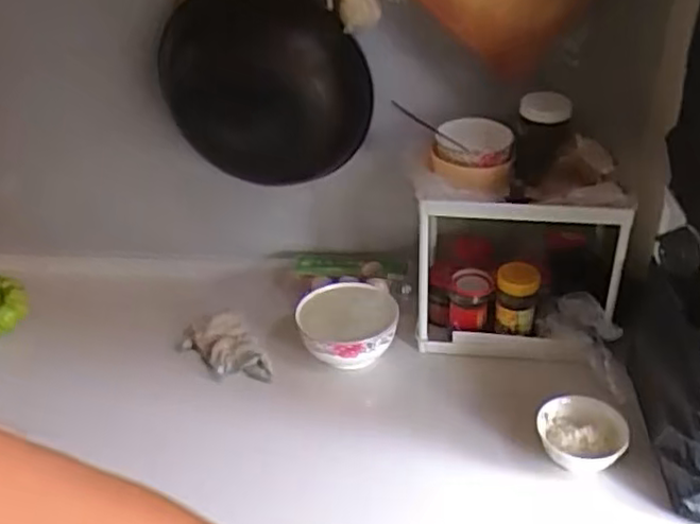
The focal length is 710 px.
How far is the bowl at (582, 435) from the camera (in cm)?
93.3
